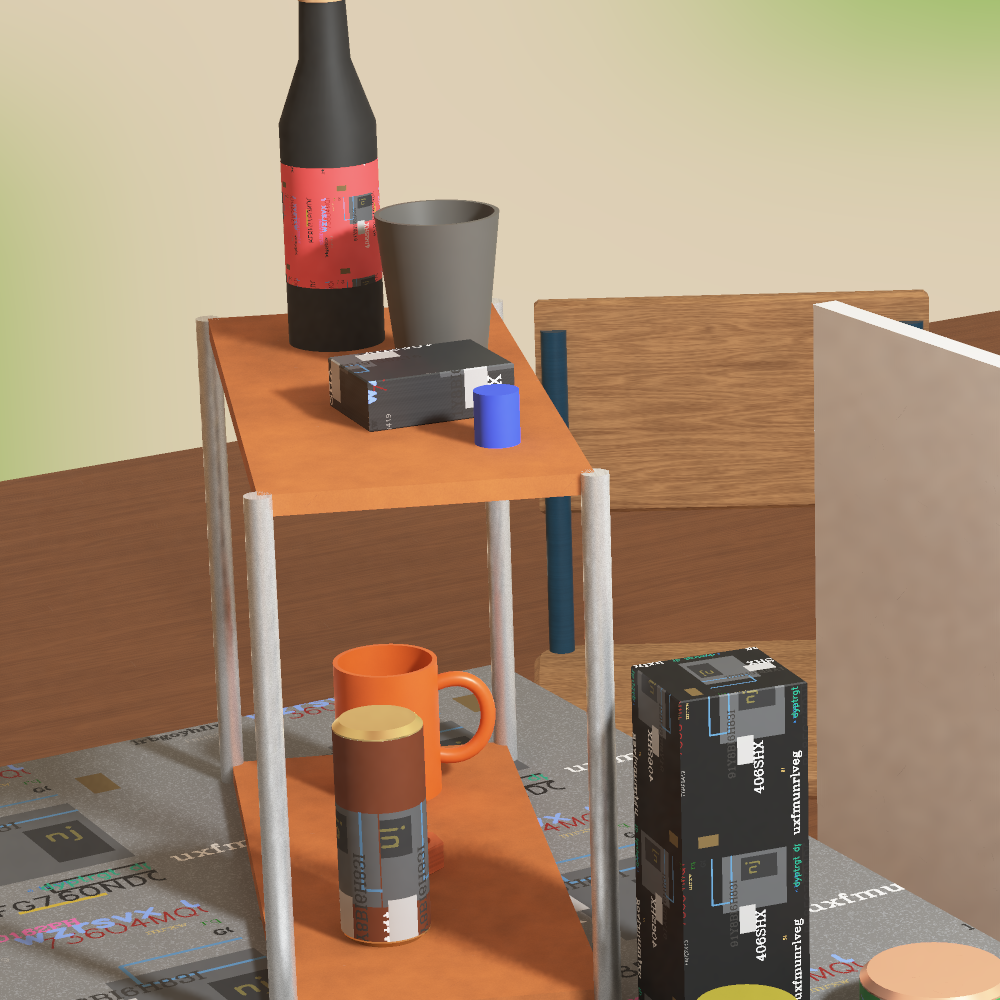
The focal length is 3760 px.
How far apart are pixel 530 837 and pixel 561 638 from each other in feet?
5.717

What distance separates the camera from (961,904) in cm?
274.9

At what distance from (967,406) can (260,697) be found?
0.770 m

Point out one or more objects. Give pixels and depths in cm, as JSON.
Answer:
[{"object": "can", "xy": [381, 825], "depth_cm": 216.8}, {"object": "cup", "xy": [438, 269], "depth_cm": 221.1}]

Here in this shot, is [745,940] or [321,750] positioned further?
[321,750]

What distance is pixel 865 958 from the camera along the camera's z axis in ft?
7.174

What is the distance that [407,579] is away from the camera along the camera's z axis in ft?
19.372

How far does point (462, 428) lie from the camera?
2138 millimetres

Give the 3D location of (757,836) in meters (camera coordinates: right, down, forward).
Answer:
(0.140, 0.183, 2.049)

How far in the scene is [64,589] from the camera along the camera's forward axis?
5.911 meters

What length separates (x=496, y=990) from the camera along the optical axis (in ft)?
6.986

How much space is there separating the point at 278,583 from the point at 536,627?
0.479 meters

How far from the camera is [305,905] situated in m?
2.259

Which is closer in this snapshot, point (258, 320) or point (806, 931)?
point (806, 931)

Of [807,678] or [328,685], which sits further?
[328,685]

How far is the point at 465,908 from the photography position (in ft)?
7.369

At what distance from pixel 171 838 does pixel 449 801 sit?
0.589ft

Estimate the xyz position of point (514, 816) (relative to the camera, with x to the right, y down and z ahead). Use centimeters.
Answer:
(0.9, 20.1, 238.9)
